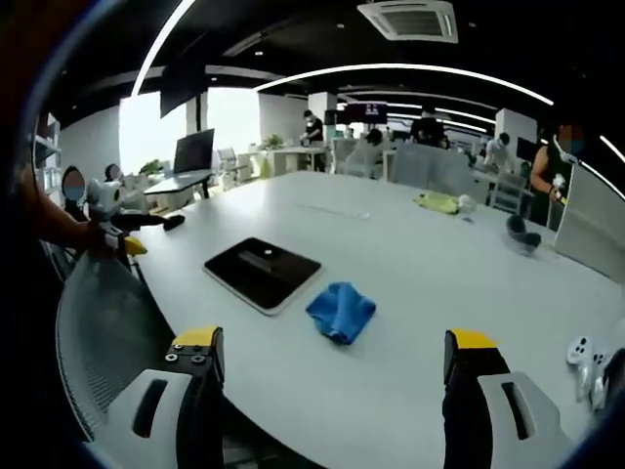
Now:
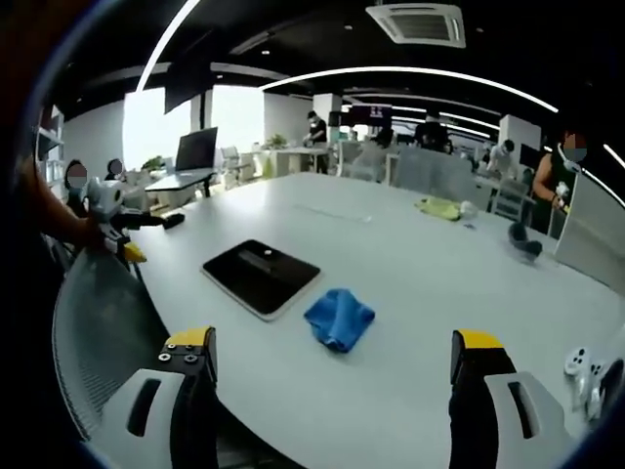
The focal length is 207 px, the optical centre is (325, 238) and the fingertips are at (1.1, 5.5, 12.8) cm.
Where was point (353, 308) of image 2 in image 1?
[354, 301]
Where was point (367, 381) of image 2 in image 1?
[371, 372]
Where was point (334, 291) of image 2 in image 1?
[335, 285]
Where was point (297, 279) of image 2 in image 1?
[298, 277]
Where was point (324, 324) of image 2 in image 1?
[327, 317]
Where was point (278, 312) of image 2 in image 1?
[281, 306]
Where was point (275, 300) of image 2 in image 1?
[277, 295]
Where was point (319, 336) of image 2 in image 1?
[322, 329]
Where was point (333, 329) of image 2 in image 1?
[335, 322]
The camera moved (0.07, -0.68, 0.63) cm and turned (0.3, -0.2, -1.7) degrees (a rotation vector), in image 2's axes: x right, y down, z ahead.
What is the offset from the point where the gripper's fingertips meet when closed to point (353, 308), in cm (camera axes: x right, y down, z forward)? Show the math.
In image 1: (354, 301)
Lens distortion: small
Without the rotation = (354, 301) rotated by (-0.3, 0.2, 1.7) degrees = (353, 303)
Parallax in y = 303 − 308 = -5 px, too small to triangulate
Estimated depth ≈ 29.4 cm
Right of the camera ≈ 4.2 cm
Down from the camera ≈ 10.4 cm
From the fingertips = (right, down, depth) − fingertips = (4.2, 10.4, 29.4) − (1.1, 5.5, 12.8) = (3.1, 4.9, 16.6) cm
Would closing now pinch that exact spot? no
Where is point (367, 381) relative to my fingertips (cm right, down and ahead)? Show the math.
In image 1: (371, 372)
Lens distortion: too large to triangulate
Estimated depth ≈ 20.9 cm
Right of the camera ≈ 5.3 cm
Down from the camera ≈ 17.9 cm
From the fingertips = (right, down, depth) − fingertips = (5.3, 17.9, 20.9) − (1.1, 5.5, 12.8) = (4.2, 12.4, 8.1) cm
Would closing now pinch that exact spot? no
